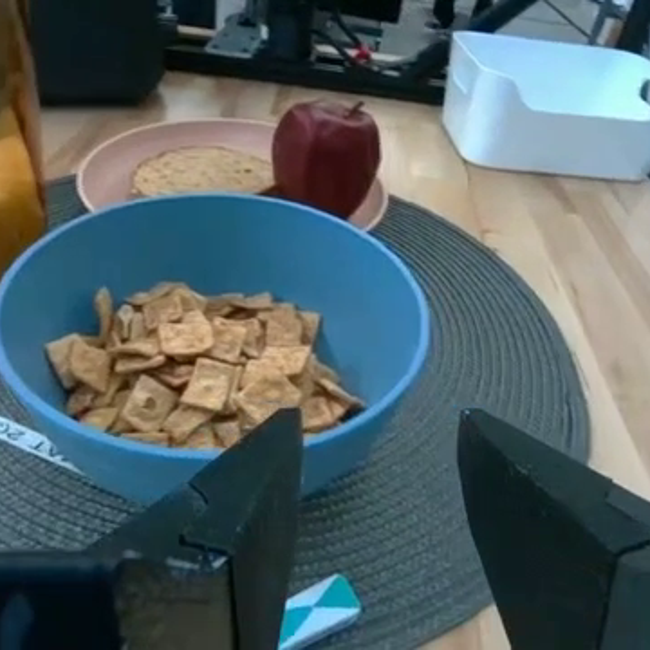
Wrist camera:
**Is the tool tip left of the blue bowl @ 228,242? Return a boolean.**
False

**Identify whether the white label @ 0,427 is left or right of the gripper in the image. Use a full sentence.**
Relative to the gripper, the white label @ 0,427 is on the left.

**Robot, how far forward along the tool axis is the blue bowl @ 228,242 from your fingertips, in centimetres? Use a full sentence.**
To be level with the blue bowl @ 228,242, the gripper must still advance 17.3 cm.

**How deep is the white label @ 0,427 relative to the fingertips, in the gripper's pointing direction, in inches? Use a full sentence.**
Depth-wise, along the approach, the white label @ 0,427 lies in front of the fingers by 4.4 in.

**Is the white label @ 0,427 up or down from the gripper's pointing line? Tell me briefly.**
You'd move down.

